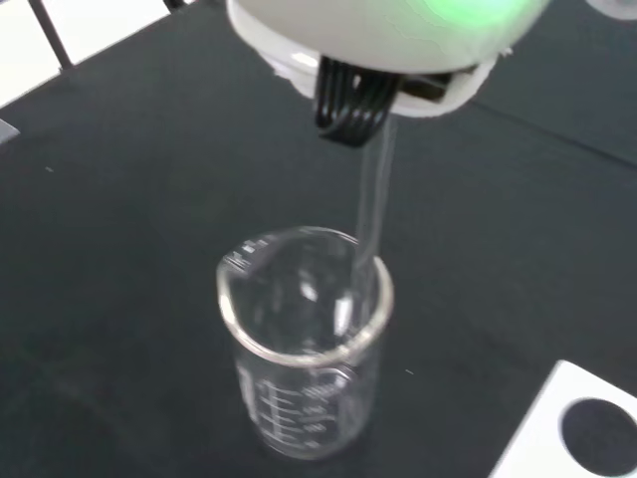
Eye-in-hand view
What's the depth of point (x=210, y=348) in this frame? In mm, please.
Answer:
Roughly 335 mm from the viewpoint.
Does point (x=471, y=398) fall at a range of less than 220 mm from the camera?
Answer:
No
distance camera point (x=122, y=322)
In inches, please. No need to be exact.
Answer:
That's 14 in.
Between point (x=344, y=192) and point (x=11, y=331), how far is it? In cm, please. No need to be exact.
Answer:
They're about 22 cm apart.
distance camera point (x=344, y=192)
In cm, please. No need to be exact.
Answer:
Approximately 42 cm.
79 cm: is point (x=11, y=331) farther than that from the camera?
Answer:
No
